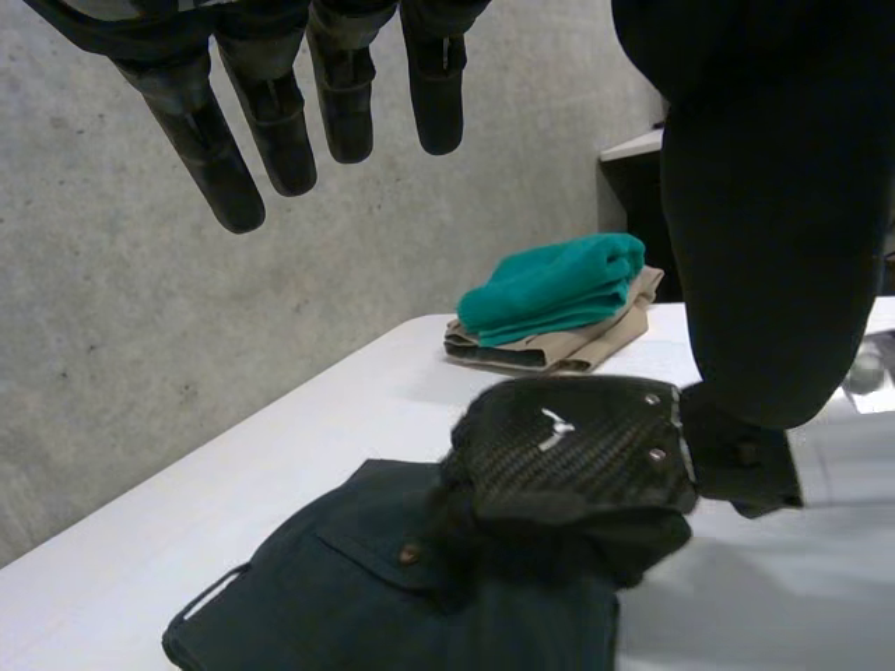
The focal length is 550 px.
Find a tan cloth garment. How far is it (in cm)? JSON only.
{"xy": [576, 350], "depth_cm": 62.0}
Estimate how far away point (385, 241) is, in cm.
97.1
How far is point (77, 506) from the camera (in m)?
0.598
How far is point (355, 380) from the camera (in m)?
0.776
